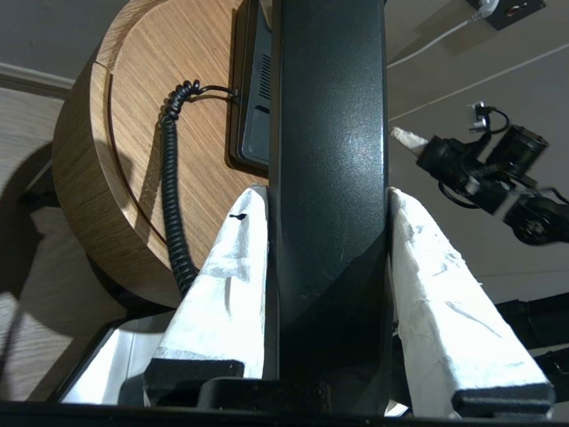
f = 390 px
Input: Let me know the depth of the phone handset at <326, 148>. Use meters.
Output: The depth is 0.101 meters.
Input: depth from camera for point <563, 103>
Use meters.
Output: I'd estimate 0.855 meters.
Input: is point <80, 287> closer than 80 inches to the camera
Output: Yes
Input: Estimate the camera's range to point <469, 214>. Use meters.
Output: That's 1.001 meters.
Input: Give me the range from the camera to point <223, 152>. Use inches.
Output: The depth is 16.7 inches.
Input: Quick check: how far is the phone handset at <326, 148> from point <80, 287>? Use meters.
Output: About 0.884 meters.
